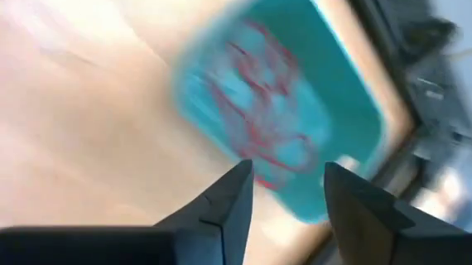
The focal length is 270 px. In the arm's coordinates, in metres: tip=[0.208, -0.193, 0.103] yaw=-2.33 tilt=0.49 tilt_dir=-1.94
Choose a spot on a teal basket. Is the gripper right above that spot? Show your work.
Teal basket: pixel (278, 7)
Spot straight below the gripper: (217, 126)
Gap right in the image ≈ 0.036 m
Gap up in the image ≈ 0.084 m
Image right, in the arm's axes = (cos(yaw), sin(yaw)) = (cos(-2.33), sin(-2.33)) = (-0.688, -0.725)
Image up, in the arm's axes = (-sin(yaw), cos(yaw)) = (0.725, -0.688)
Move = gap right × image right + gap up × image up = 0.036 × (-0.688, -0.725) + 0.084 × (0.725, -0.688) = (0.036, -0.084) m
New position = tip + move = (0.208, -0.193) + (0.036, -0.084) = (0.244, -0.277) m
Length of the move = √(0.036² + (-0.084)²) = 0.091 m
Lined up (within 0.02 m)? 0.091 ≥ 0.02, so no
